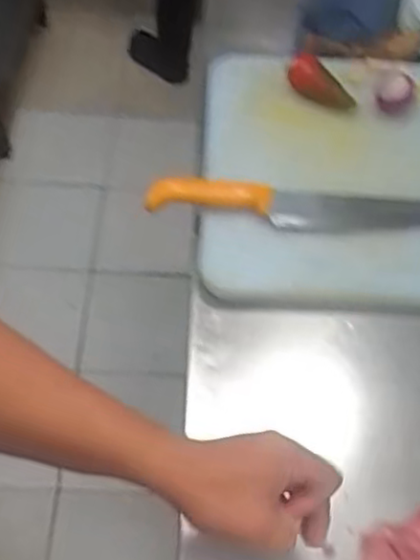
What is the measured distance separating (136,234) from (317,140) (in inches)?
36.51

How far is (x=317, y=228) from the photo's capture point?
30.05 inches

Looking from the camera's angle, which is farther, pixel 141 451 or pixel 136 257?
pixel 136 257

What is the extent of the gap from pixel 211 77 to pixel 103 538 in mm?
1001

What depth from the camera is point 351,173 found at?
1029 millimetres

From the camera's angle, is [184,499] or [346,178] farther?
[346,178]

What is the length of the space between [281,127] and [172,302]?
885mm

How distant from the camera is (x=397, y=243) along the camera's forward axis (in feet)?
2.501

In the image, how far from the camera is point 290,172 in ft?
3.531

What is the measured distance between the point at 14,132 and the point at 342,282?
1772 mm

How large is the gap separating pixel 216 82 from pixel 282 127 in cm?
11.3

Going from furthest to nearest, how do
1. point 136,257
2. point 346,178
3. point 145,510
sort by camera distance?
point 136,257 → point 145,510 → point 346,178

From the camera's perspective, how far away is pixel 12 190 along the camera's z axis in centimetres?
194.8

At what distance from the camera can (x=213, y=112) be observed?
3.435ft

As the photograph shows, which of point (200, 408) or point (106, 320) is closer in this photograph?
point (200, 408)

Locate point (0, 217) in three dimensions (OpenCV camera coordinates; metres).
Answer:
(-0.589, -0.169, 1.975)

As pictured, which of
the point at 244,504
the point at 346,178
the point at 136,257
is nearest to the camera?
the point at 244,504

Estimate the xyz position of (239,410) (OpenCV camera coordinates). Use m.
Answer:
(0.031, 0.135, 0.690)

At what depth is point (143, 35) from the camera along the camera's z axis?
2.344 meters

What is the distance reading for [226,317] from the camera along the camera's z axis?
2.404ft

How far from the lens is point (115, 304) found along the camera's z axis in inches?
73.52

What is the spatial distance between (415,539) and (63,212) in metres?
1.539

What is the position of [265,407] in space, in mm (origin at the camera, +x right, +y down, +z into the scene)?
(58, 133, 690)
